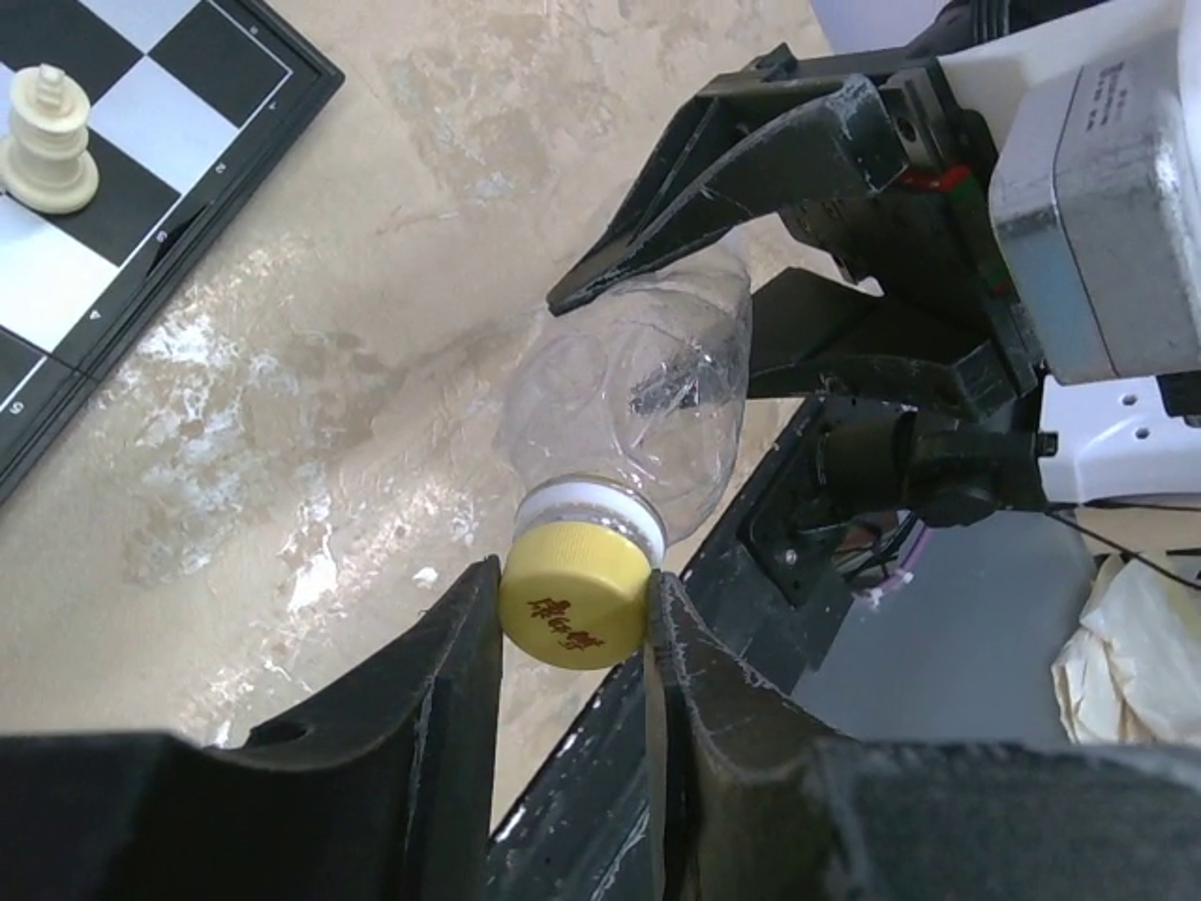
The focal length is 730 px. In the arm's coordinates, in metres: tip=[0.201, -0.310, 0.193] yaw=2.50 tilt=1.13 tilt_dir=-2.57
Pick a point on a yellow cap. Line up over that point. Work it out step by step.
Yellow cap: at (577, 577)
Going straight down, the gripper lands at: (314, 578)
Error right in the picture ≈ -0.009 m (measured in the arm's xy plane; from this camera angle, the point appears right of the landing spot)
Error up in the picture ≈ -0.001 m
Picture right, in the arm's axes = (cos(yaw), sin(yaw)) = (cos(2.50), sin(2.50)) = (-0.801, 0.598)
Picture up, in the arm's axes = (-sin(yaw), cos(yaw)) = (-0.598, -0.801)
Move = error right × picture right + error up × picture up = -0.009 × (-0.801, 0.598) + (-0.001) × (-0.598, -0.801) = (0.008, -0.005) m
New position = tip + move = (0.201, -0.310) + (0.008, -0.005) = (0.209, -0.315) m
Distance to move = √(0.008² + (-0.005)²) = 0.009 m
Lined up before the move (within 0.02 m)? 0.009 < 0.02, so yes
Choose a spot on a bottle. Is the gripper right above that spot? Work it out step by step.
Bottle: at (627, 398)
Going straight down, the gripper lands at: (314, 578)
Error right in the picture ≈ 0.012 m
Error up in the picture ≈ 0.038 m
Picture right, in the arm's axes = (cos(yaw), sin(yaw)) = (cos(2.50), sin(2.50)) = (-0.801, 0.598)
Picture up, in the arm's axes = (-sin(yaw), cos(yaw)) = (-0.598, -0.801)
Move = error right × picture right + error up × picture up = 0.012 × (-0.801, 0.598) + 0.038 × (-0.598, -0.801) = (-0.032, -0.023) m
New position = tip + move = (0.201, -0.310) + (-0.032, -0.023) = (0.169, -0.333) m
Distance to move = √((-0.032)² + (-0.023)²) = 0.039 m
Lined up (within 0.02 m)? 0.039 ≥ 0.02, so no
